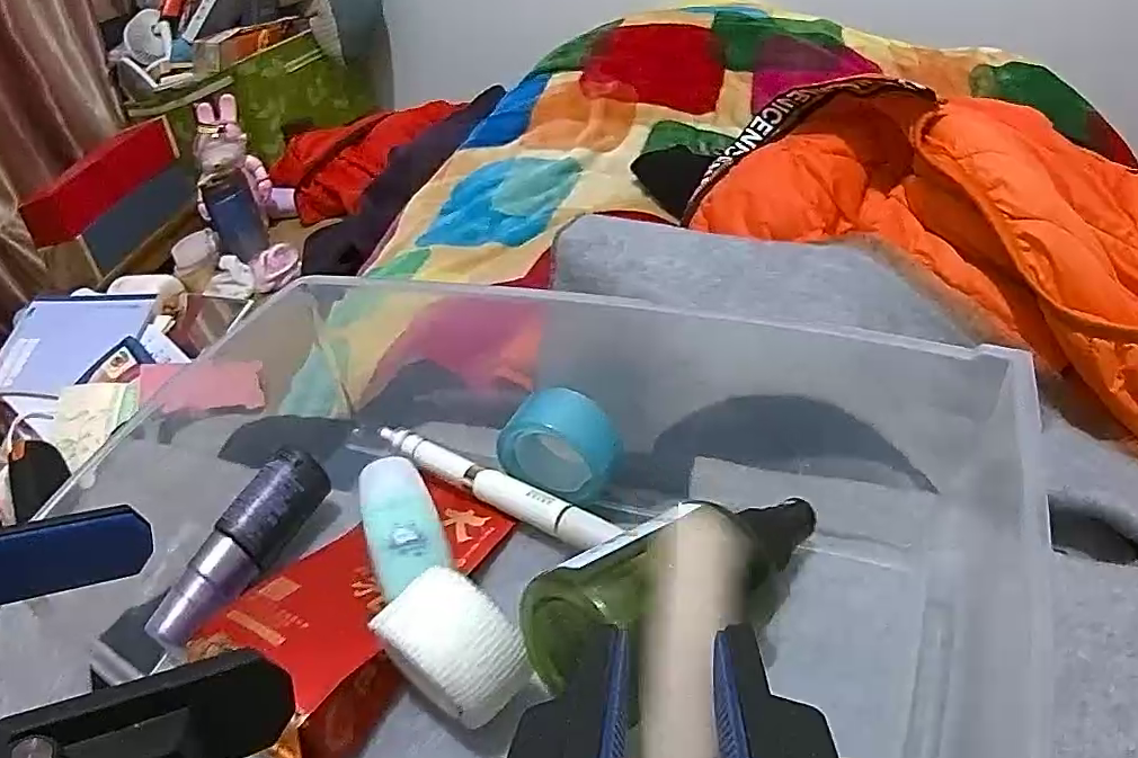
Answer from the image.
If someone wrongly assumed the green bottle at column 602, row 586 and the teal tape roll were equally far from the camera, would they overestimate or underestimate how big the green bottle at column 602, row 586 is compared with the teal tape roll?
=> Overestimate
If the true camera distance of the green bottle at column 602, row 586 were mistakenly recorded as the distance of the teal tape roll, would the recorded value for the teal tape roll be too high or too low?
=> Too low
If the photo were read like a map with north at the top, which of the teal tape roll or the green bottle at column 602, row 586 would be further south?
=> The green bottle
